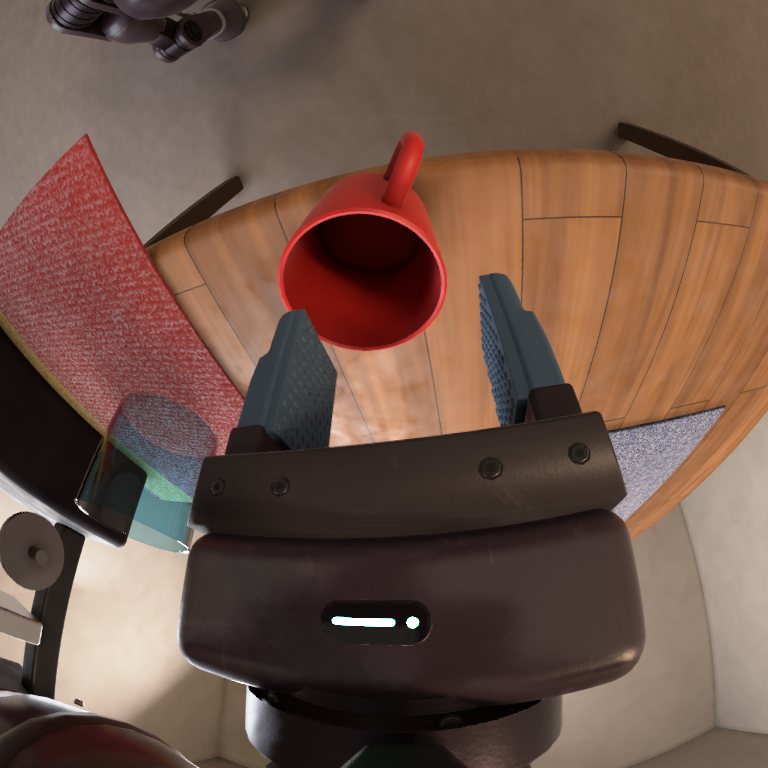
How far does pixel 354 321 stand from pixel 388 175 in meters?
0.097

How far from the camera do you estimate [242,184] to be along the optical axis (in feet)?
2.729

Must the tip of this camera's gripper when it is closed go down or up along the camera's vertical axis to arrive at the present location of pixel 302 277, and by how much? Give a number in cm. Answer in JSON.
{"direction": "up", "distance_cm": 4.5}

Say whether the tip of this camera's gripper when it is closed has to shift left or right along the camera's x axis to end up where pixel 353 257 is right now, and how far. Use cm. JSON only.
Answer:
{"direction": "left", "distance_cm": 2.9}

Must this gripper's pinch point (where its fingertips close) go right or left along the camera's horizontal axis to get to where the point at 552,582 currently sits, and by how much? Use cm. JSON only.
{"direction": "right", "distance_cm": 2.1}

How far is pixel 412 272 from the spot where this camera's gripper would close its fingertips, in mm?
122

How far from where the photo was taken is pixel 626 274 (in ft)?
0.810

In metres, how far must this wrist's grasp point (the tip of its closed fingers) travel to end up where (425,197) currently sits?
0.144

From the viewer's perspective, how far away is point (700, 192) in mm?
172

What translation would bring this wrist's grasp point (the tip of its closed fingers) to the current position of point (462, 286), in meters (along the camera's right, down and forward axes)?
(0.059, -0.060, 0.144)

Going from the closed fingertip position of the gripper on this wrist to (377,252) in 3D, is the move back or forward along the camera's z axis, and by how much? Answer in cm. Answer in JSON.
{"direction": "forward", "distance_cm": 11.7}

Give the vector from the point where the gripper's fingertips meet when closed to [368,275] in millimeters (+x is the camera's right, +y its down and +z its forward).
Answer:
(-18, -63, 129)

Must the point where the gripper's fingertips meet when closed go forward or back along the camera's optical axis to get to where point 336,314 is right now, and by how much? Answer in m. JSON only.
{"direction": "forward", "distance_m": 0.090}

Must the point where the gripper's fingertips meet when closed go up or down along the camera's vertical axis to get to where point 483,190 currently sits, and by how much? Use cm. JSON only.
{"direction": "up", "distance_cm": 11.6}

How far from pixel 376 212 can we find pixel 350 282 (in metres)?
0.107

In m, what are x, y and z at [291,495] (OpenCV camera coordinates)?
(-0.019, 0.023, 0.067)

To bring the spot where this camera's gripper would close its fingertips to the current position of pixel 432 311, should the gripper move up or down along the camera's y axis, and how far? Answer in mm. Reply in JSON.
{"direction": "up", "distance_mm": 19}

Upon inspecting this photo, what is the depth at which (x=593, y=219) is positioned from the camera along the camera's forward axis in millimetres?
215

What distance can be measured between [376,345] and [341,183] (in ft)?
0.351

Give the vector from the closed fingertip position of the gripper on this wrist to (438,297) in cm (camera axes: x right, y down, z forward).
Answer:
(2.4, -2.6, 5.1)
